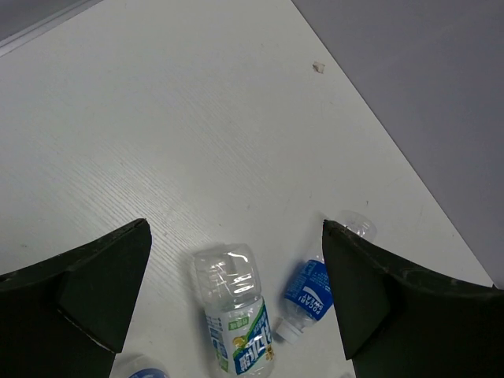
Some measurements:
If the blue label at (313,290) is the target, is a leftward correction in the camera view the wrong move? Answer in JSON.
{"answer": "yes"}
If you widened the canvas to add room next to the blue label at (313,290) on the side away from the green-and-white label at (232,315), which edge would you extend, left or right? Answer in JSON.
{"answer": "right"}
